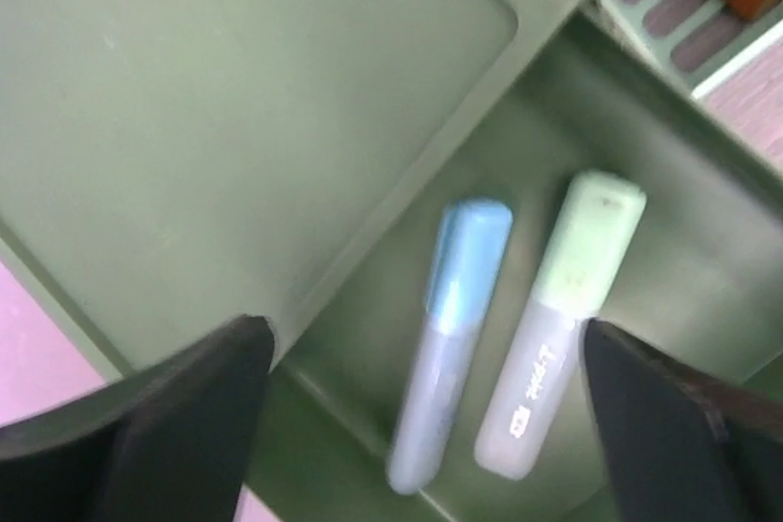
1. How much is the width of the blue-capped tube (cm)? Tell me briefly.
I'd put it at 1.9 centimeters.
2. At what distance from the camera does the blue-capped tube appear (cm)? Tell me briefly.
18.9 centimeters or so.
